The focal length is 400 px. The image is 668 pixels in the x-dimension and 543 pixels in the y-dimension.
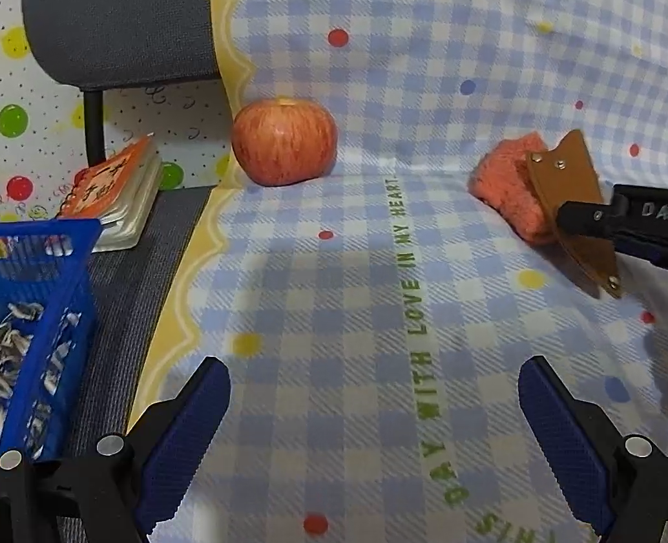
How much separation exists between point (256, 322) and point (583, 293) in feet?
0.61

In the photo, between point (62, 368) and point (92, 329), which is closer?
point (62, 368)

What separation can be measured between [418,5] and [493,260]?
19.4 cm

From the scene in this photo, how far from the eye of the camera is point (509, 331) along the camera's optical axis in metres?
0.18

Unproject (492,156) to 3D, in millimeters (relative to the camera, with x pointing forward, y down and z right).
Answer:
(287, -91, 124)

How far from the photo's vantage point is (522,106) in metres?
0.31

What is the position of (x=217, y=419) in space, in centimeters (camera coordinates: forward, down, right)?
(10.3, 4.1, -3.3)

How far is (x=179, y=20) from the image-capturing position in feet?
0.79

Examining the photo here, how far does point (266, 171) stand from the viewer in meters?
0.28

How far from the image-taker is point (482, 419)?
155mm

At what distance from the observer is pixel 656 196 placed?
0.13 meters

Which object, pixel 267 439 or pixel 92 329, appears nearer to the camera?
pixel 267 439

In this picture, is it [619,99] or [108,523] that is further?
[619,99]

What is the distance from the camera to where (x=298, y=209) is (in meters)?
0.27

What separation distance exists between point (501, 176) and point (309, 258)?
14.8 centimetres

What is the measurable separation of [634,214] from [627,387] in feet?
0.27

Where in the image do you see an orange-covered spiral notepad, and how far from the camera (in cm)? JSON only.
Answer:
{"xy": [117, 191], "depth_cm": 23.9}

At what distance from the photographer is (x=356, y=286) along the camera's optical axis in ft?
0.71
